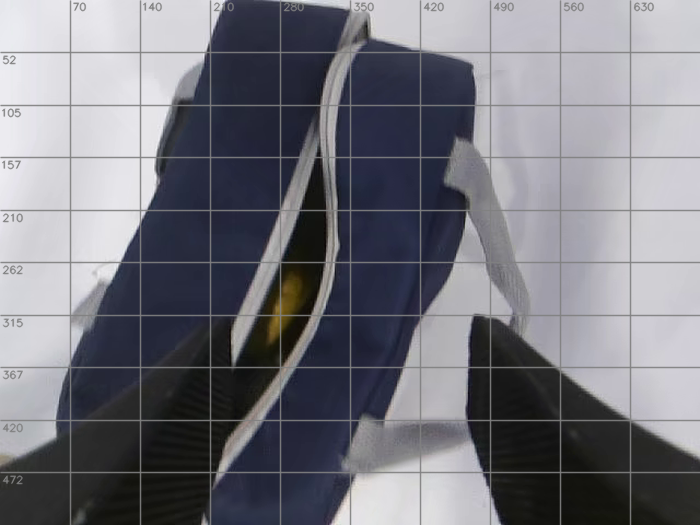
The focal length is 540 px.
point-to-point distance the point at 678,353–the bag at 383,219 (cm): 31
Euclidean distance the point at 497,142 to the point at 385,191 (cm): 27
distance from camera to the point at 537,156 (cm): 43
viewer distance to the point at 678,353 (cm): 39
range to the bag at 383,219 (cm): 19
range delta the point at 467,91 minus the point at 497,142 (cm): -23
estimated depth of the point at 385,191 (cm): 20
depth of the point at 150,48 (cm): 47
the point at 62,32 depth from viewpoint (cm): 48
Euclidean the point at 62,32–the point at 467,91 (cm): 42
